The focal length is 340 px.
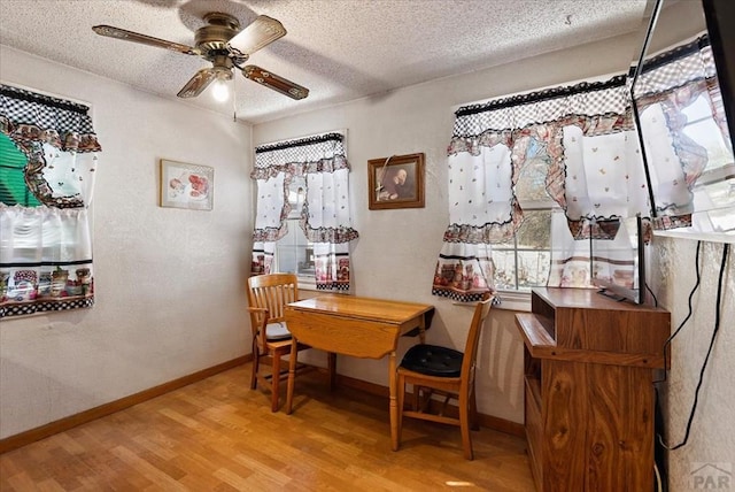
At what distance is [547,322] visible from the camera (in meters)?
1.73

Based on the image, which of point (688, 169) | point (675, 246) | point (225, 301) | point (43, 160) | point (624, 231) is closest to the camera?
point (688, 169)

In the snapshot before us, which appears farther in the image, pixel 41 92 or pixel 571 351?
pixel 41 92

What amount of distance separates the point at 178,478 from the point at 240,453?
31 cm

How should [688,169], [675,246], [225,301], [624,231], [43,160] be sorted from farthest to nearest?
[225,301] → [43,160] → [624,231] → [675,246] → [688,169]

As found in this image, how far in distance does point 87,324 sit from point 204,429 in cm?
106

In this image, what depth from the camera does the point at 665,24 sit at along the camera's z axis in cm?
92

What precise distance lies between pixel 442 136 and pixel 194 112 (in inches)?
82.9

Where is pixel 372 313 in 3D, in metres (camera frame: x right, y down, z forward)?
(0.03, 0.43, 2.17)

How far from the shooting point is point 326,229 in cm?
278

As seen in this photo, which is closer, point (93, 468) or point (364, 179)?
point (93, 468)

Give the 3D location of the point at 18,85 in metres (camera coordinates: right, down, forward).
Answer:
(-2.04, -0.94, 1.99)

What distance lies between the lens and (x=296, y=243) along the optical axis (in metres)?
3.24

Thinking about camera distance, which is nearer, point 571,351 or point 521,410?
point 571,351

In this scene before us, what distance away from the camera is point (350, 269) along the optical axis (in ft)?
9.07

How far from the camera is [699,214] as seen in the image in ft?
3.02

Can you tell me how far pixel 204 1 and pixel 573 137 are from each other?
198 centimetres

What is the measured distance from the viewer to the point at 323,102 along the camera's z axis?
9.25ft

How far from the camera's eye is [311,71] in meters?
2.27

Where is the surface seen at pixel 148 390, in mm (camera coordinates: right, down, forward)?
(-1667, 1098, 2602)

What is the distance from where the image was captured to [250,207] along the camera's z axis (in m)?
3.41

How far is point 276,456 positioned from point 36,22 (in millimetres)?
2593

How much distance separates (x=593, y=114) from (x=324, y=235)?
1.94 meters
